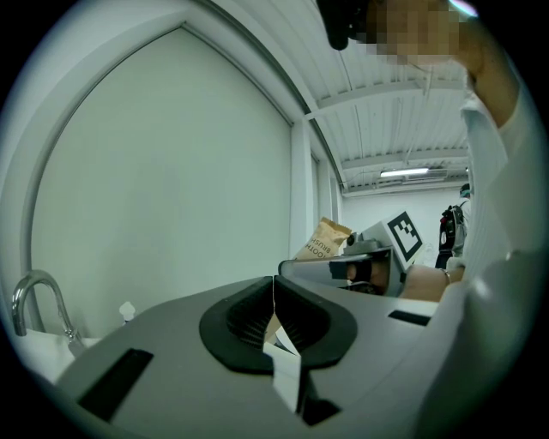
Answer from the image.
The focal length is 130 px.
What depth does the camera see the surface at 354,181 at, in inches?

129.8in

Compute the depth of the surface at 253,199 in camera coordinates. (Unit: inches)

31.6in

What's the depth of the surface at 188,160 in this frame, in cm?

47.1cm

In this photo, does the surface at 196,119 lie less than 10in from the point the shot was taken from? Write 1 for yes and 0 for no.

0

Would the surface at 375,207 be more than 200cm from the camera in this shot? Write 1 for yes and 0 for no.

1

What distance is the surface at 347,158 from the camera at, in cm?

239.0cm

